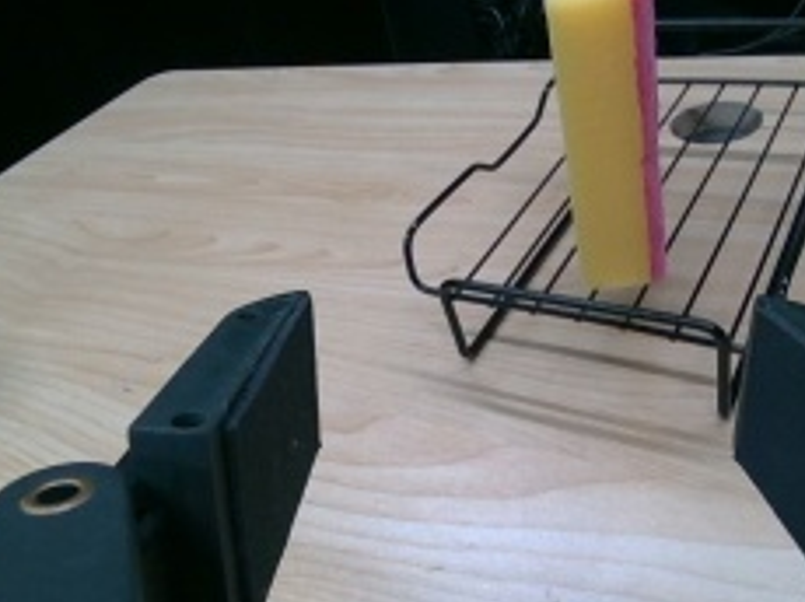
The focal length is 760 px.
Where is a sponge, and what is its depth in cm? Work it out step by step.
Position in the image: (596, 96)
Endpoints: (558, 104), (656, 100)
Span in the image = √((656 − 558)² + (104 − 100)²) = 98 px
Real span ≈ 3.0 cm
Depth = focal length × real span ÷ span in the image = 760 × 3.0 ÷ 98 = 23.3 cm
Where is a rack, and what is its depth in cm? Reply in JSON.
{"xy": [757, 166], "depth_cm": 37.7}
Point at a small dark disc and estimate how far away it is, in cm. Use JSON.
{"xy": [719, 120], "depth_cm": 42.3}
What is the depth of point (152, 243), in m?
0.472
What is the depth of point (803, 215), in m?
0.340
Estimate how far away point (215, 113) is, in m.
0.619
